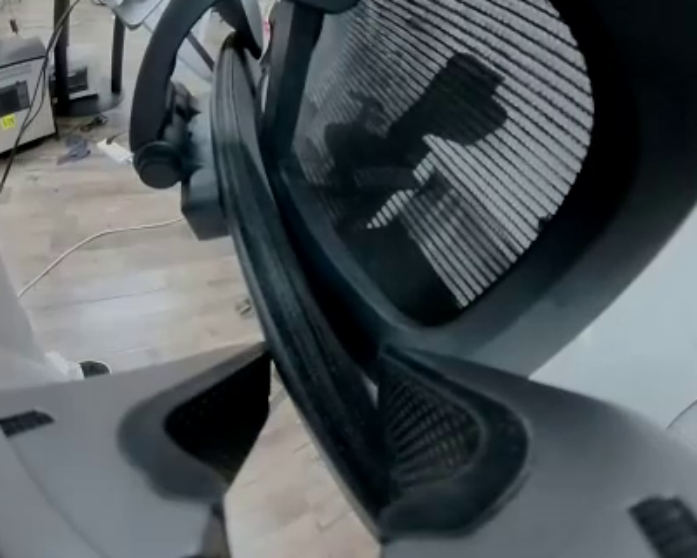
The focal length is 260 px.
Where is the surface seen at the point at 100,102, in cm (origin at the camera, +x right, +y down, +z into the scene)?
(-142.0, -91.4, 87.5)

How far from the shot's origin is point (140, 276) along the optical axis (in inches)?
30.77

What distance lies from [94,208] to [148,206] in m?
0.23

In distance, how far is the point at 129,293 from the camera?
2.432ft

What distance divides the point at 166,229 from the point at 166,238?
43 millimetres

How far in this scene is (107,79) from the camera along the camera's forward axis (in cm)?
92.4

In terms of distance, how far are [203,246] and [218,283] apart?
172 millimetres

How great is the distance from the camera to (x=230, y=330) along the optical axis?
2.951ft

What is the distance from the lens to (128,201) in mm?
840

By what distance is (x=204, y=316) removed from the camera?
2.842ft

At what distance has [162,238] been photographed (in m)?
0.88

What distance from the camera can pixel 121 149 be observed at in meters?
0.88

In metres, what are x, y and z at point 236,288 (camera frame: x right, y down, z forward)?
(-0.431, 0.049, 0.974)

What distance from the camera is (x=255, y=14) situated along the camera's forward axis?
16.3 centimetres

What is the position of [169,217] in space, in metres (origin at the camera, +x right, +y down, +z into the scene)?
(-0.743, -0.226, 0.926)

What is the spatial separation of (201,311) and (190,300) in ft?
0.18
